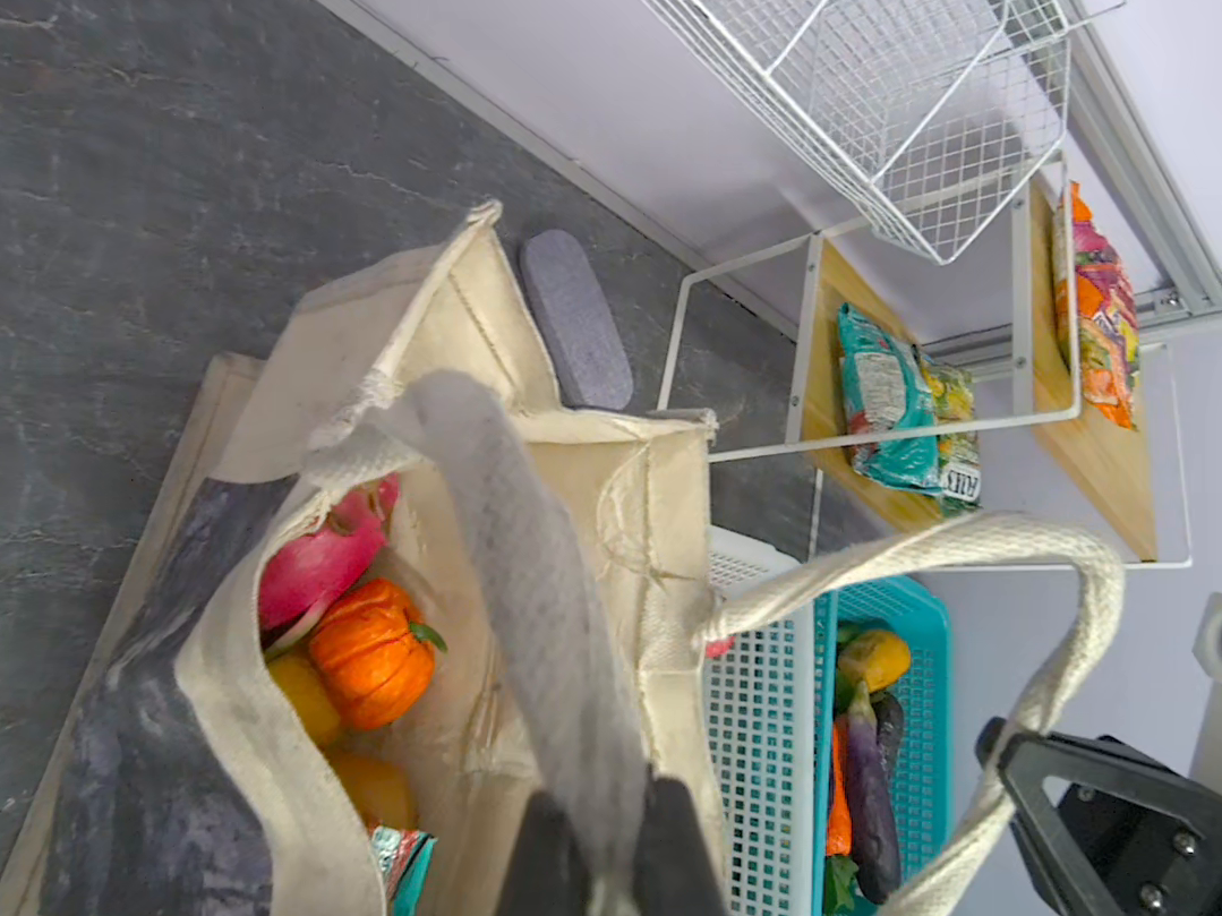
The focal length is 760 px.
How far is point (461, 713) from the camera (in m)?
0.422
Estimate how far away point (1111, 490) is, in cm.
59.0
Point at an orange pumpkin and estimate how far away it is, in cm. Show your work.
Position in the image: (369, 648)
Endpoints: (333, 603), (411, 705)
Span in pixels = √((411 - 333)² + (705 - 603)²) = 128 px
True span ≈ 7.0 cm
Distance = focal length × true span / span in pixels = 760 × 7.0 / 128 = 41.6 cm
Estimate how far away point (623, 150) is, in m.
0.731
